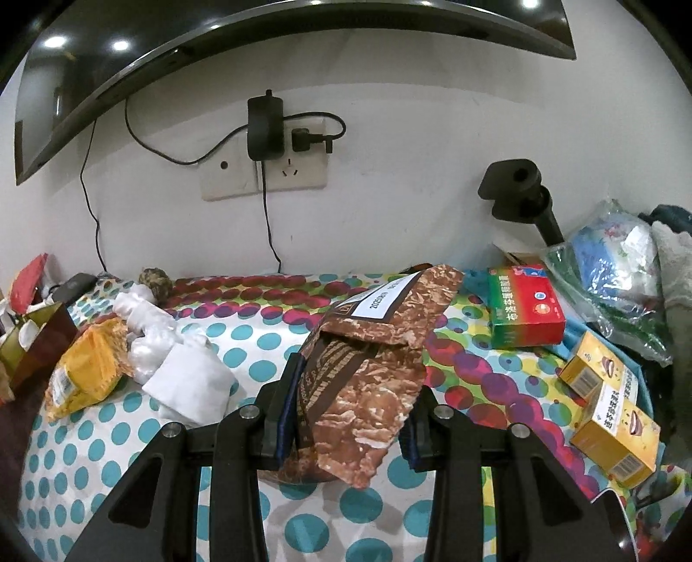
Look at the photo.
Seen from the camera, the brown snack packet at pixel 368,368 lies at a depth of 0.08 m.
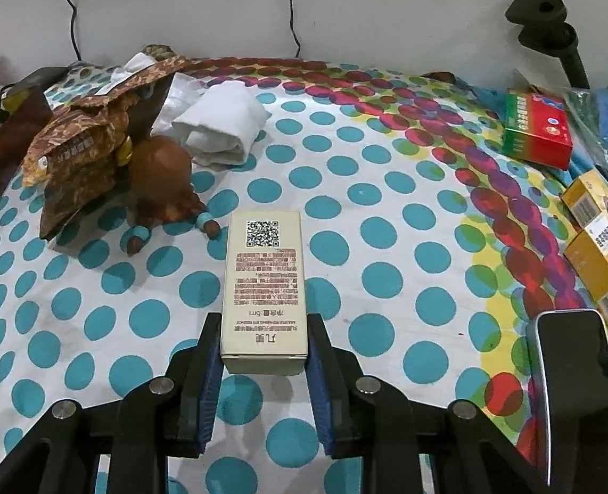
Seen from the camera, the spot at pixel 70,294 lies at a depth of 0.17 m.
